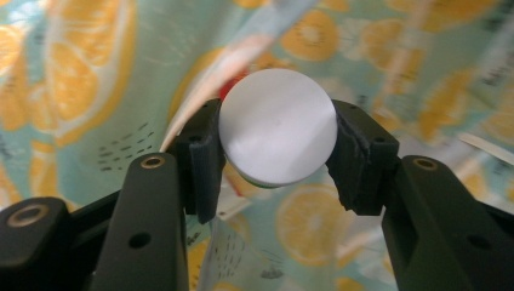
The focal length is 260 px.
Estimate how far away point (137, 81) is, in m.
0.199
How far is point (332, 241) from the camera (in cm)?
16.7
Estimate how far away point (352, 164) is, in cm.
8.5
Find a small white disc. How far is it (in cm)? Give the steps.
Position in the image: (278, 126)
Endpoints: (222, 144), (334, 107)
Size in pixels = √((334 - 222)² + (144 - 107)²) = 118 px
Physical size ≈ 4.4 cm
Depth = focal length × physical size / size in pixels = 260 × 4.4 / 118 = 9.7 cm
